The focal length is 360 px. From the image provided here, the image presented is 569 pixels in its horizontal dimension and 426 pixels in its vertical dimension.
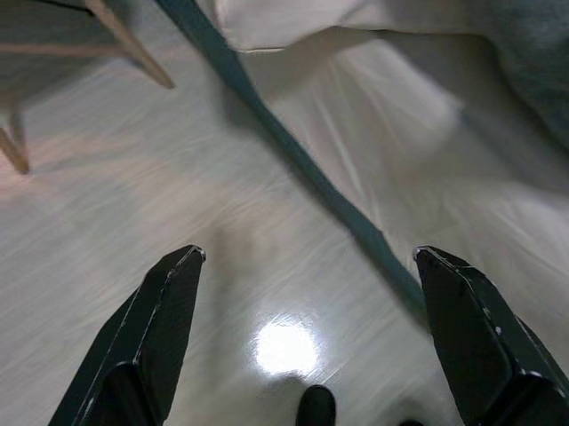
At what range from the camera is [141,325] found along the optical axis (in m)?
0.072

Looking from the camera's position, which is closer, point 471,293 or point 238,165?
point 471,293

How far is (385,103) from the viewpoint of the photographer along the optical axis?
1.186 feet

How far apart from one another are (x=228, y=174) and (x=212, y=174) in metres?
0.036

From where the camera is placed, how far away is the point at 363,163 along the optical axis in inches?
17.31

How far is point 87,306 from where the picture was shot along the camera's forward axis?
0.653 m

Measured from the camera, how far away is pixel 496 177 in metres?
0.319

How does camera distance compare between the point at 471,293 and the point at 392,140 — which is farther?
the point at 392,140

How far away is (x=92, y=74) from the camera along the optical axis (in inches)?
32.55

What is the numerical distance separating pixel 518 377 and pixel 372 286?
2.104ft

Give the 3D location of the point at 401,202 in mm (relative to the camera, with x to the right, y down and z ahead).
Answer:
(131, -11, 421)

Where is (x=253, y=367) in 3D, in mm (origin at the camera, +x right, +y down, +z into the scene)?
(-62, 274, 634)

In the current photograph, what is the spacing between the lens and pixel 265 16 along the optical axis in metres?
0.323

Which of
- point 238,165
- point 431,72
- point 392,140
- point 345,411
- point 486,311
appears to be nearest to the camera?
point 486,311

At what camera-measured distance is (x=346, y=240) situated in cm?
71.2

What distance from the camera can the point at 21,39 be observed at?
842mm

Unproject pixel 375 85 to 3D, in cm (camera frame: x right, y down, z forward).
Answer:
(8.5, -12.5, 35.6)

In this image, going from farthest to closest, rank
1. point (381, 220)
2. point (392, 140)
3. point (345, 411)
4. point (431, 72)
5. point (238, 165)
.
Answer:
point (238, 165) > point (345, 411) > point (381, 220) > point (392, 140) > point (431, 72)

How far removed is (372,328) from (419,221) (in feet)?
1.052

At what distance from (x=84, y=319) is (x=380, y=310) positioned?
54.1cm

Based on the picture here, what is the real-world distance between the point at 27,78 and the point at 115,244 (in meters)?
0.475

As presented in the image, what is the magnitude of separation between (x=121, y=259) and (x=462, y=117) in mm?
621

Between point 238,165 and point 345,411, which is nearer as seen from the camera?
point 345,411
